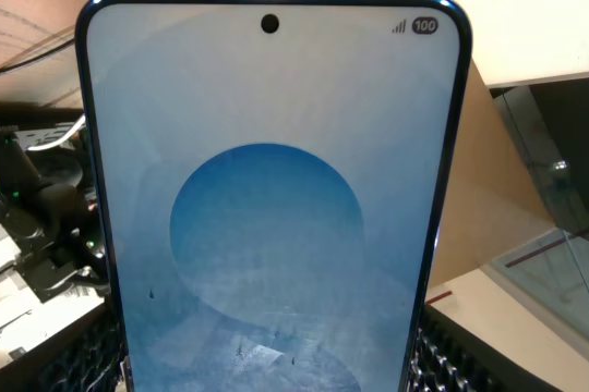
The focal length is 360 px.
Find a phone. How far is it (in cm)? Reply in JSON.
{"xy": [273, 108], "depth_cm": 7.2}
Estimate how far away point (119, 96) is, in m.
0.071
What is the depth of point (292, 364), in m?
0.091
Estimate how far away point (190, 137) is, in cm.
7.4
